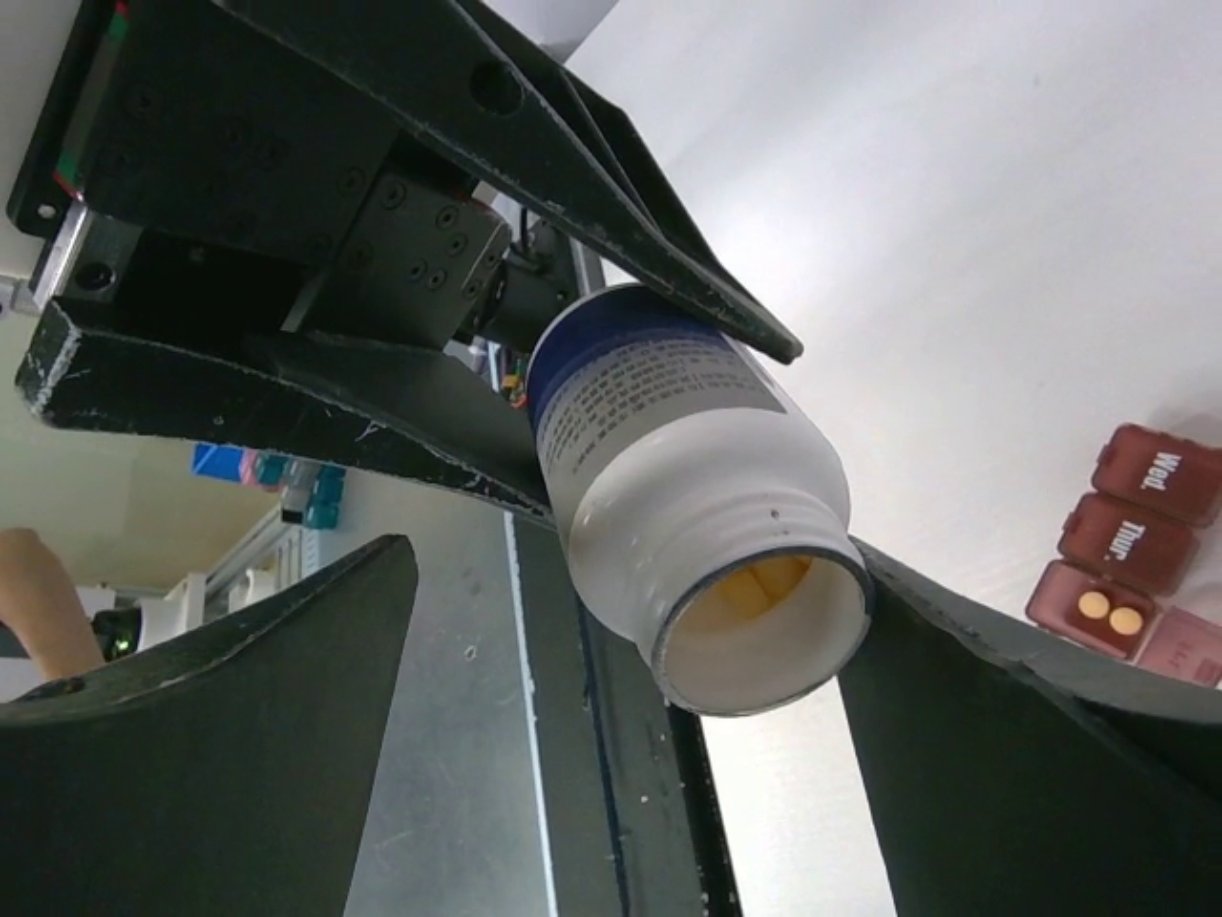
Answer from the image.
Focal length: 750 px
The dark red pill box seen at column 1117, row 539 measures 2.8cm across.
The white-capped pill bottle seen at column 697, row 491 and the dark red pill box seen at column 1117, row 539 are 24.1cm apart.
